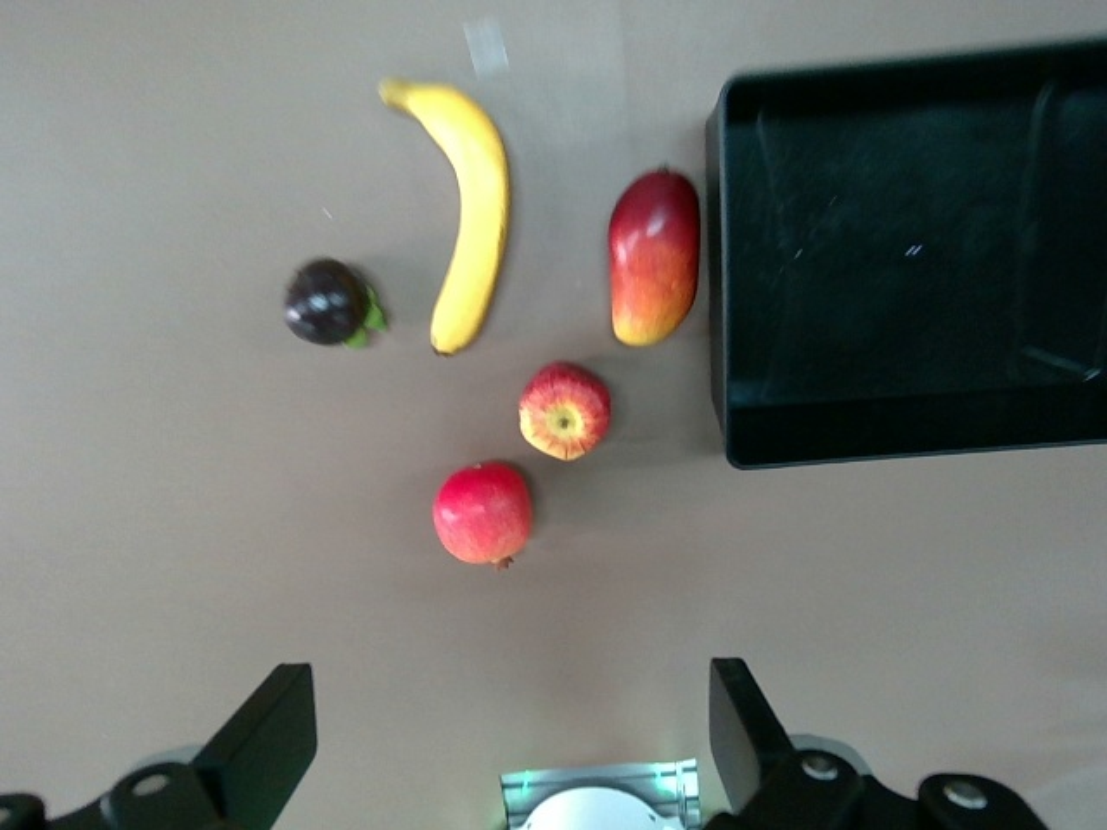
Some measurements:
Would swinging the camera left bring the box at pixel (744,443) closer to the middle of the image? No.
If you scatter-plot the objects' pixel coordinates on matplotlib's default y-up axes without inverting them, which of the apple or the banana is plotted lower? The banana.
